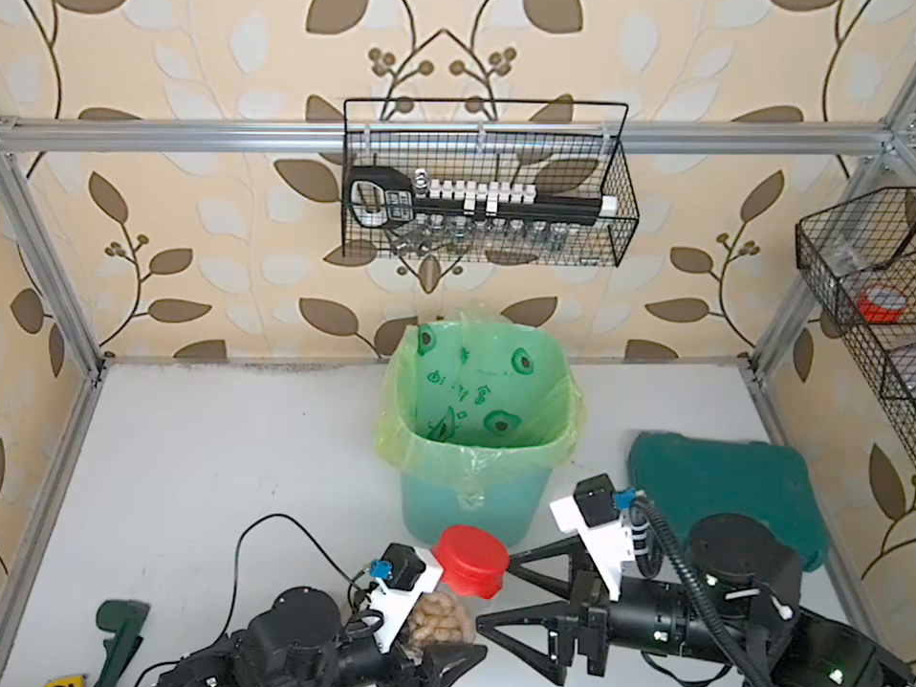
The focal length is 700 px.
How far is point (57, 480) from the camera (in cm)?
113.6
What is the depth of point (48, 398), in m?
1.09
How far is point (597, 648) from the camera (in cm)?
53.6
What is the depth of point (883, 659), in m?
0.49
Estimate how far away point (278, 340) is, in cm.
122.4
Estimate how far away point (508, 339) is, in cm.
91.7
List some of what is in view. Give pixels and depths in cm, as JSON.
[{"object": "red object in basket", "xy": [877, 304], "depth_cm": 81.7}]
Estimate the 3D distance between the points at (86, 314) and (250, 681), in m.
0.83
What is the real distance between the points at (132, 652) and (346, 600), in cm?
42.6
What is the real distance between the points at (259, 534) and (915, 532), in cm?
85.2
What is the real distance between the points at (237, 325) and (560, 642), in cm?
85.2
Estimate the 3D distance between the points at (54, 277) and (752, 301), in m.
1.13
